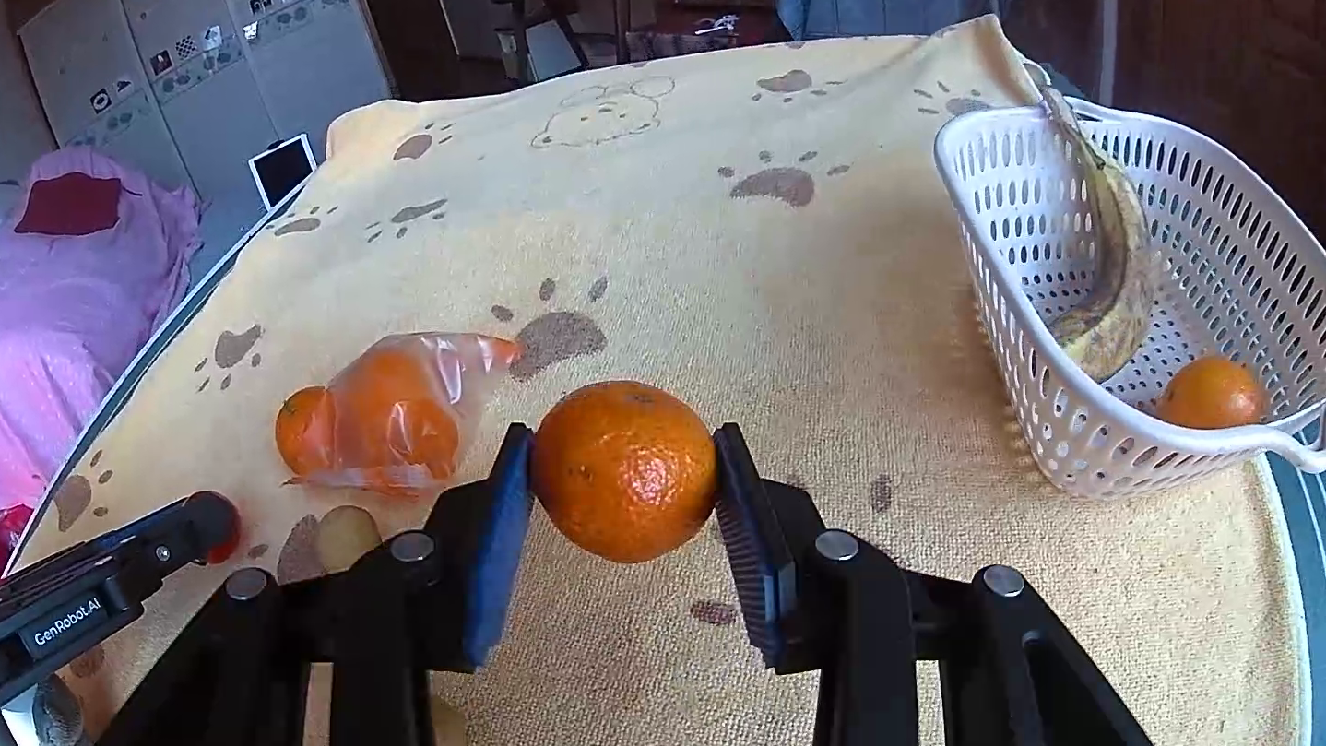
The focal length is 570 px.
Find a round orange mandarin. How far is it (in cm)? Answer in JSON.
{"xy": [626, 469], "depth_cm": 10.1}
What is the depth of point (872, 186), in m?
0.276
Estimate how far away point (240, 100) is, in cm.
294.6
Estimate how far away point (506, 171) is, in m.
0.399
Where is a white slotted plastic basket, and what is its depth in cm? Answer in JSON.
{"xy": [1041, 283], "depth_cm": 19.7}
